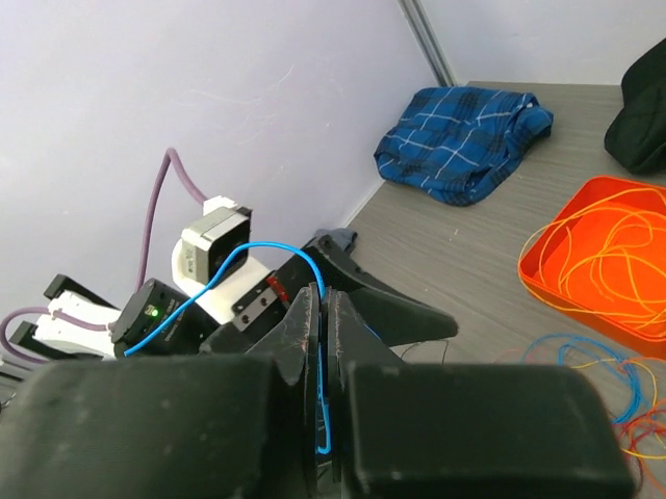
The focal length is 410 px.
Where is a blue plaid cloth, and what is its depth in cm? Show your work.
Position in the image: (459, 140)
Edges: (413, 185), (504, 91)
Apparent span = sqrt((504 - 413)**2 + (185 - 91)**2) = 131 px
Actual span ~ 24.9 cm
Depth = focal length * actual span / apparent span = 410 * 24.9 / 131 = 77.9 cm
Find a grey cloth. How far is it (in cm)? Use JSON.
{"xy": [348, 238], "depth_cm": 83.3}
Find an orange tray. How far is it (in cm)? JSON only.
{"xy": [586, 296], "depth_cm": 52.4}
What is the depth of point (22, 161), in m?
0.601
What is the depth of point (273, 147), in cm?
80.8
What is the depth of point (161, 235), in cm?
75.1
